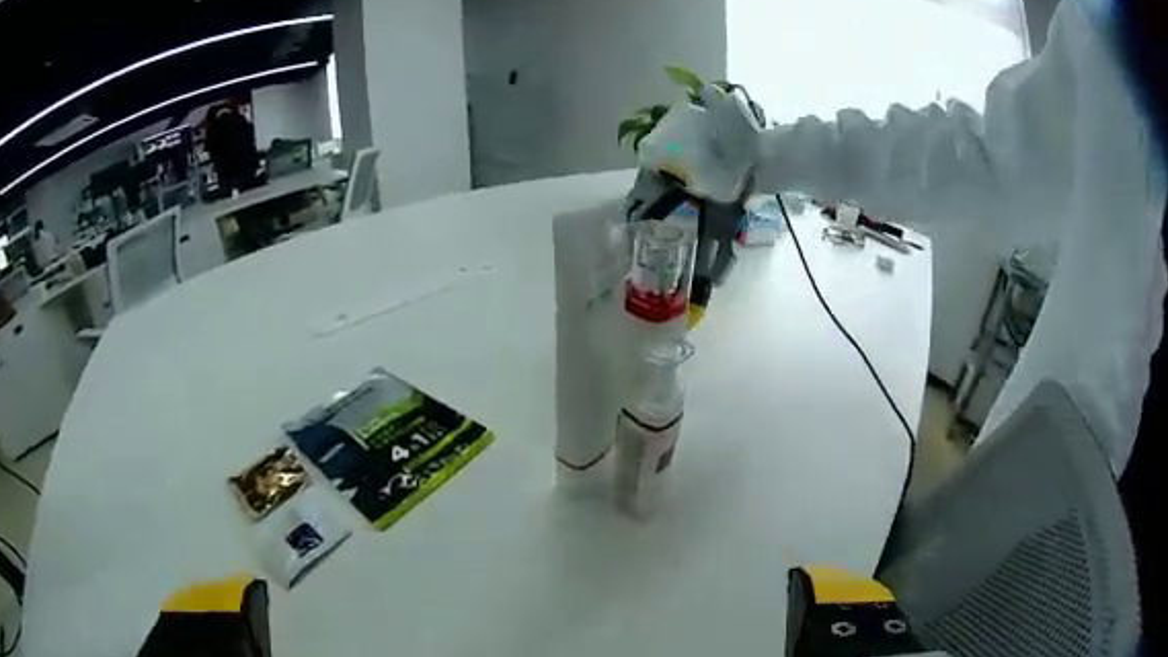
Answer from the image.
The span of the bottle at pixel [649, 421] from edge to edge is 3.5 cm.
Measured from the camera, the green packet is 33.5 cm away.
The bottle at pixel [649, 421] is at a depth of 22.1 cm.
The 3D distance between the green packet at pixel [384, 440] and the bottle at pixel [649, 421] comes to 21.4 cm.
